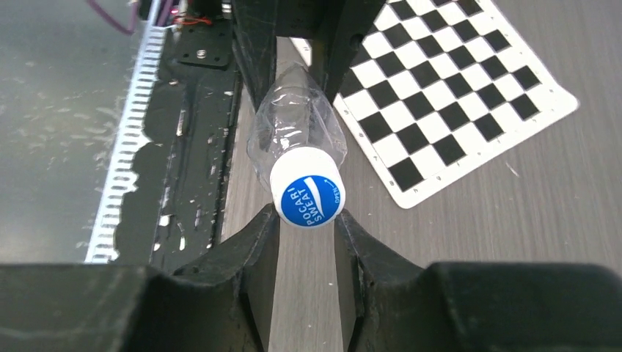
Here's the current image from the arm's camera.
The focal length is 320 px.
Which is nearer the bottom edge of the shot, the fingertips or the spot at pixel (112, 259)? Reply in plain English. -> The spot at pixel (112, 259) is closer to the bottom edge than the fingertips.
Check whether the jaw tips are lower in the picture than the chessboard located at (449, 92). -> Yes.
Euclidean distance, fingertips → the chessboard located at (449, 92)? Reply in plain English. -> The separation between the fingertips and the chessboard located at (449, 92) measures 38.9 centimetres.
